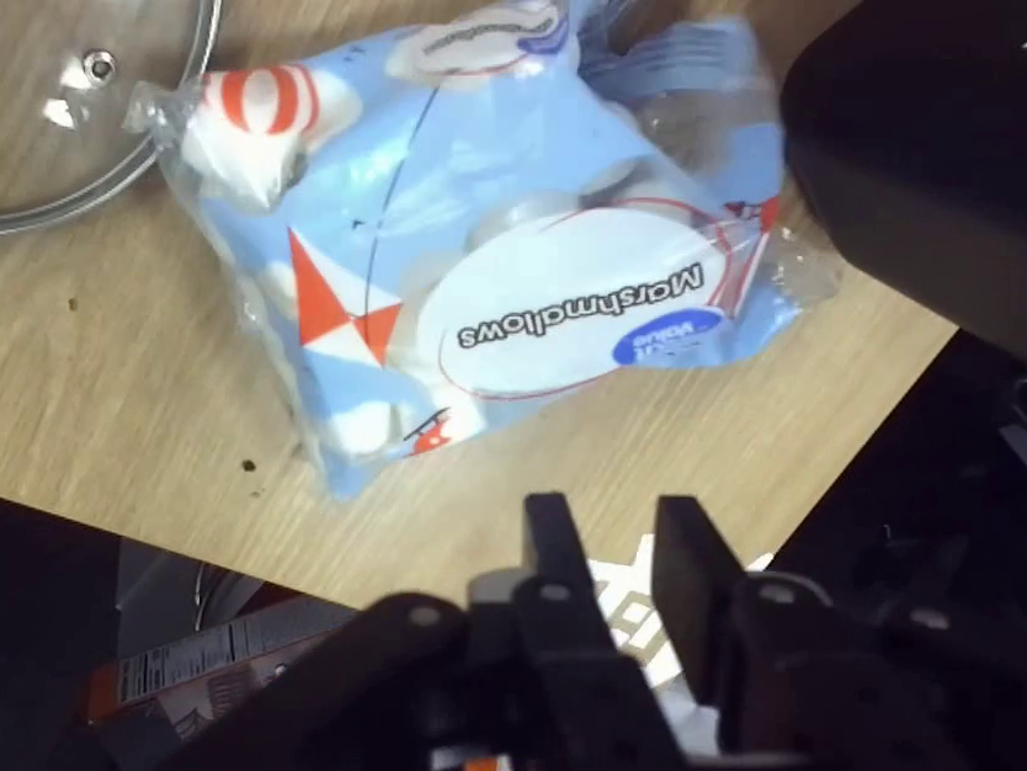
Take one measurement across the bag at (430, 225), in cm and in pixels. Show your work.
True span: about 20.0 cm
Endpoints: (236, 294), (777, 105)
Span in the image = sqrt((777 - 236)^2 + (294 - 105)^2) = 573 px
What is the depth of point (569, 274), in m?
0.31
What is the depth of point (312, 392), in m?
0.32
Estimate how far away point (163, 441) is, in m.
0.36
